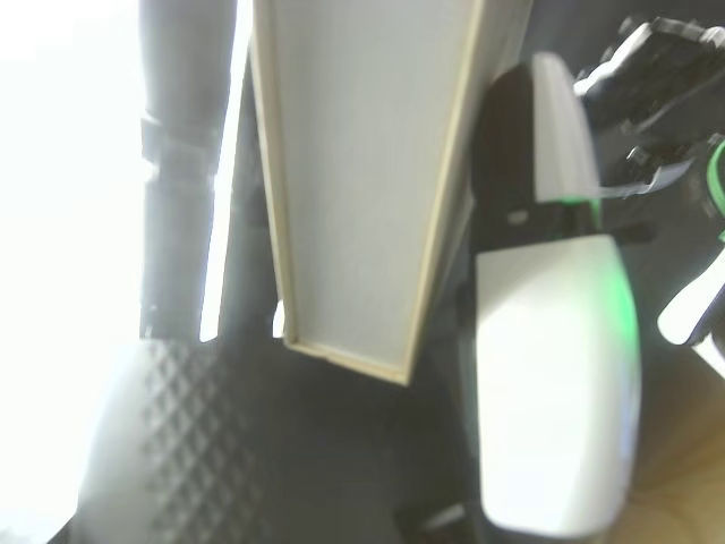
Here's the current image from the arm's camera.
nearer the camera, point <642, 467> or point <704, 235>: point <704, 235>
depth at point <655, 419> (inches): 30.6
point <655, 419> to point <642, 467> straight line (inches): 5.7
